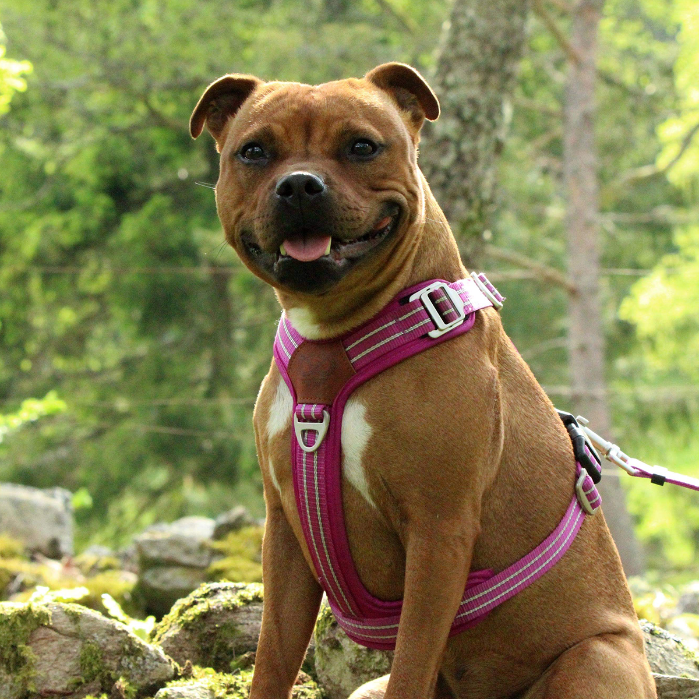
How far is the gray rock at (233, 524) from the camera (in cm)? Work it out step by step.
Endpoints: (212, 536), (252, 517)
True size ≈ 29.9 cm
Size in the image = √((252 − 212)² + (536 − 517)²) = 44 px
Focal length ≈ 930 px
Distance = focal length × true size ÷ size in the image = 930 × 29.9 ÷ 44 = 632.0 cm
